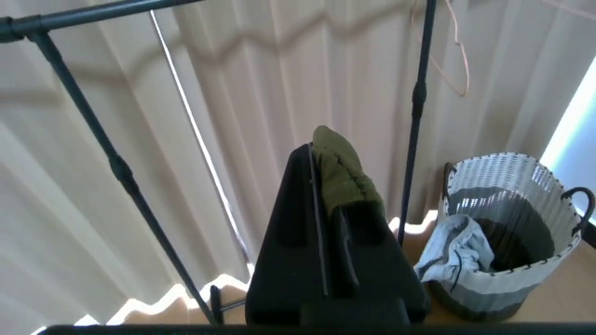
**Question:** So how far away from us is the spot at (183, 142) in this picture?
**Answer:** Somewhere near 87 centimeters.

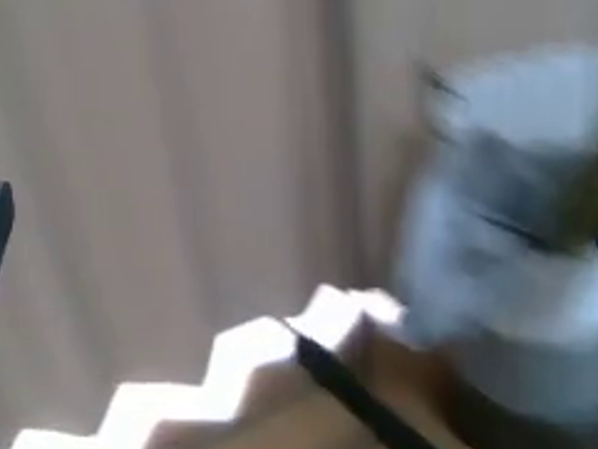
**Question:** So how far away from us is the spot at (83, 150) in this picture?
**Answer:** Somewhere near 104 centimeters.

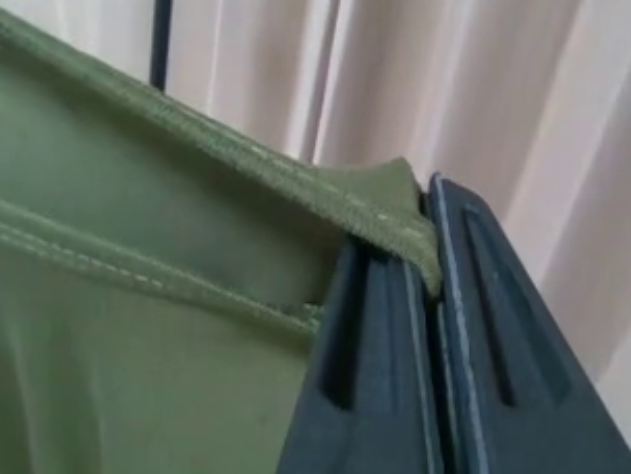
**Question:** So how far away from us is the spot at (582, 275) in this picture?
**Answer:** Somewhere near 79 centimeters.

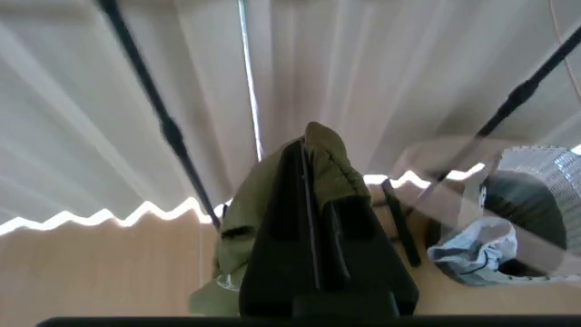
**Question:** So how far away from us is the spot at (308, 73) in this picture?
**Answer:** Somewhere near 76 centimeters.

